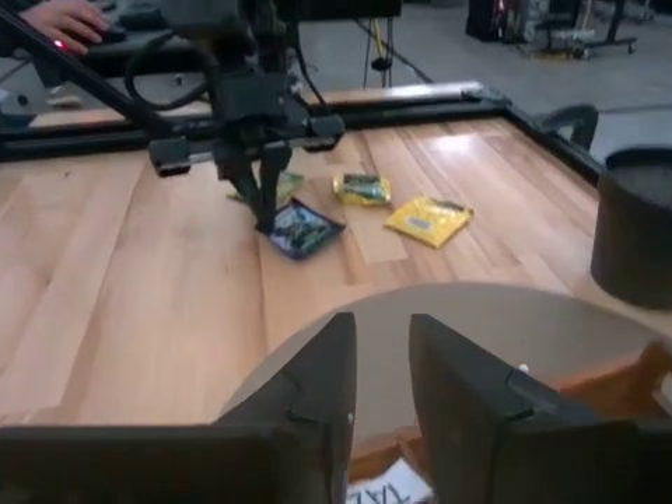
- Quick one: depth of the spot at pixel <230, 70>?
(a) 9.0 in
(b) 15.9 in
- b
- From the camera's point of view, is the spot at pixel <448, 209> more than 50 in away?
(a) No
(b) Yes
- a
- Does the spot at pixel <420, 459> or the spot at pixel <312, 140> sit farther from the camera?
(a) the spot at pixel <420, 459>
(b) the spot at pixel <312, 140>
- b
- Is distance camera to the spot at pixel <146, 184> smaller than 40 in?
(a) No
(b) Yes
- b
